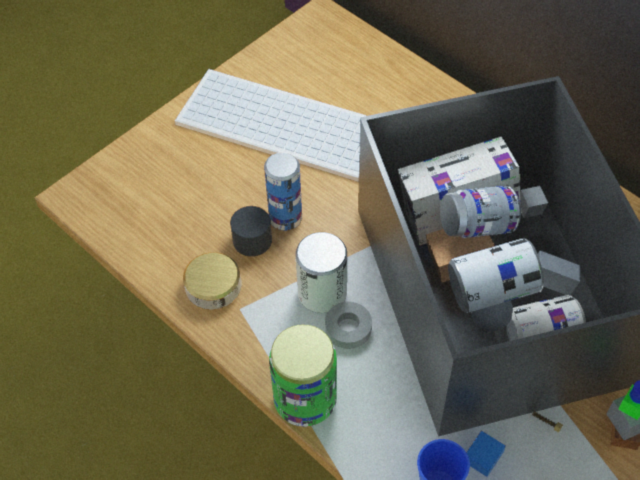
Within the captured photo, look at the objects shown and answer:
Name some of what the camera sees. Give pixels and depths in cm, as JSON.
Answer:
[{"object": "keyboard", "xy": [275, 123], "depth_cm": 167.6}, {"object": "block", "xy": [559, 273], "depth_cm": 140.5}]

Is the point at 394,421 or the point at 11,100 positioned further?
the point at 11,100

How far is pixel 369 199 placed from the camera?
4.836 ft

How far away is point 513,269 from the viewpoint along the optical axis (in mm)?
1296

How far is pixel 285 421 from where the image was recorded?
1.382 metres

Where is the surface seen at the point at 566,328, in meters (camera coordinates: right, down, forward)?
(0.298, 0.107, 1.207)

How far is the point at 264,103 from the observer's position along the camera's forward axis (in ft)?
5.585

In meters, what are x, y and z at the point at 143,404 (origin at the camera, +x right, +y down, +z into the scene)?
(-0.412, 0.384, 2.329)

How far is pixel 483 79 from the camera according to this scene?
1.737 metres

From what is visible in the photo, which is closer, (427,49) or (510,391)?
(510,391)

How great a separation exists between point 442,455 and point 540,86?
54.8cm

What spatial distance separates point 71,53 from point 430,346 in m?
2.050

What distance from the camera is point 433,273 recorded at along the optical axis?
1515 millimetres

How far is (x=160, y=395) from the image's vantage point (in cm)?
234.2

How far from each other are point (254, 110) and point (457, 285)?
554 mm

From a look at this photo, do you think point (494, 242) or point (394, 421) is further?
point (494, 242)

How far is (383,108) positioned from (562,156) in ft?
1.168

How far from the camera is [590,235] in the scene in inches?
56.96
